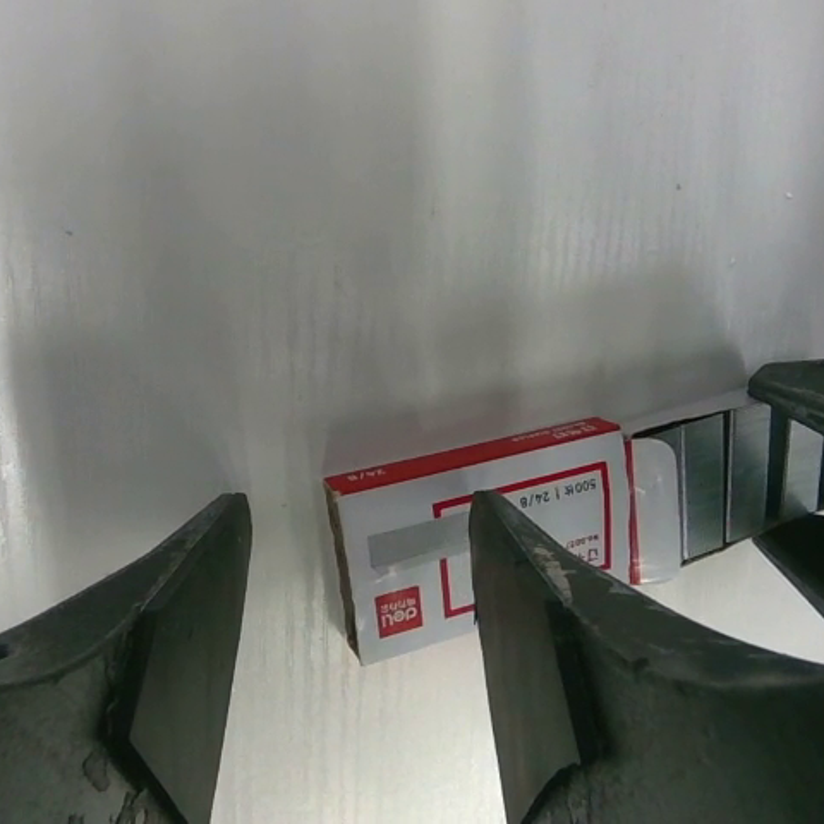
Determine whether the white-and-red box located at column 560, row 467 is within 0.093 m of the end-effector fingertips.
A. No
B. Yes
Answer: B.
